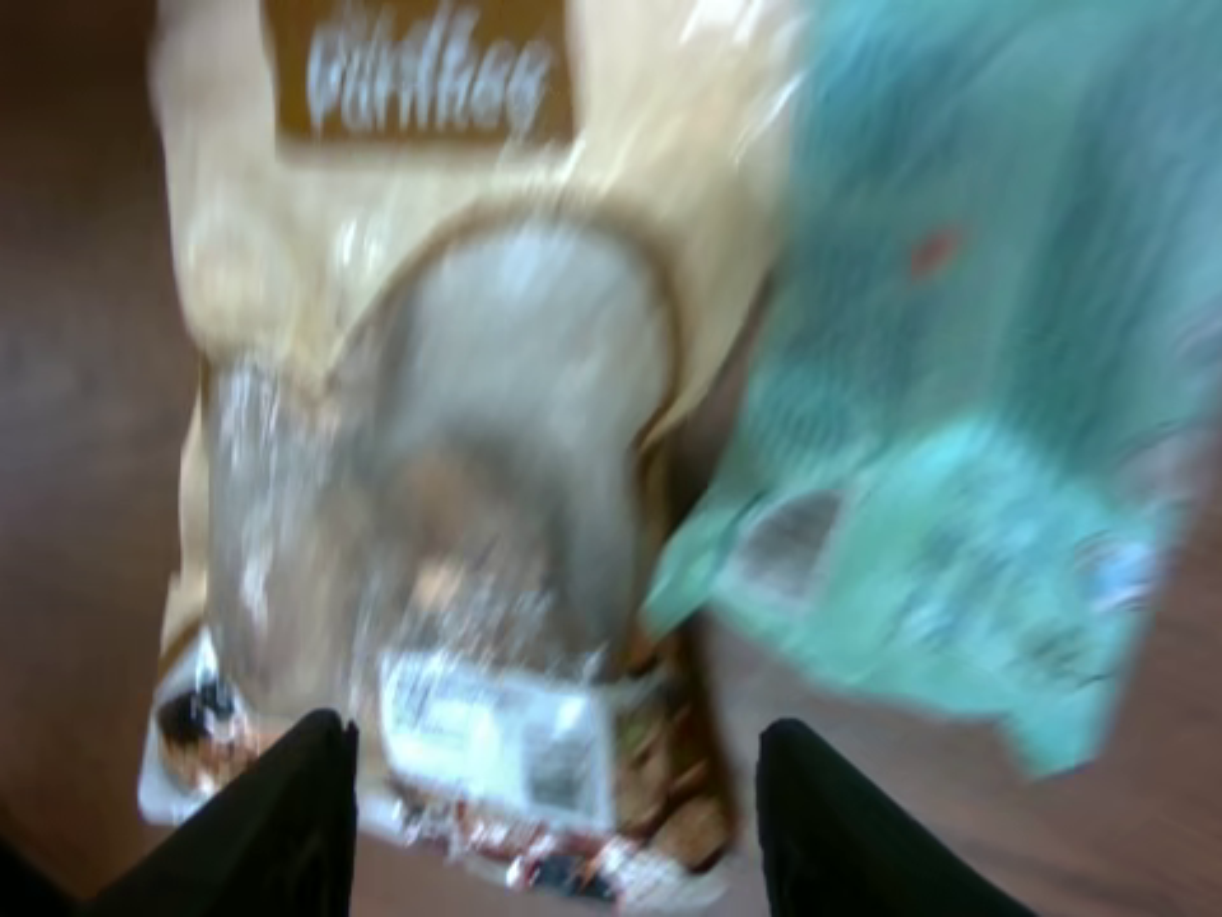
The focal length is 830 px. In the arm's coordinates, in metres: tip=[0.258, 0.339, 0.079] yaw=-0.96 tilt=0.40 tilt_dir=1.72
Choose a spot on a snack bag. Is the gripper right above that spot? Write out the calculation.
Snack bag: at (469, 169)
Going straight down, the gripper lands at: (705, 560)
Offset right in the picture ≈ -0.056 m
Offset up in the picture ≈ 0.072 m
Picture right, in the arm's axes = (cos(yaw), sin(yaw)) = (cos(-0.96), sin(-0.96)) = (0.574, -0.819)
Picture up, in the arm's axes = (-sin(yaw), cos(yaw)) = (0.819, 0.574)
Move = offset right * picture right + offset up * picture up = -0.056 * (0.574, -0.819) + 0.072 * (0.819, 0.574) = (0.027, 0.087) m
Goal = tip + move = (0.258, 0.339) + (0.027, 0.087) = (0.285, 0.426) m
Length of the move = sqrt(0.027^2 + 0.087^2) = 0.091 m
Lined up (within 0.02 m)? 0.091 >= 0.02, so no
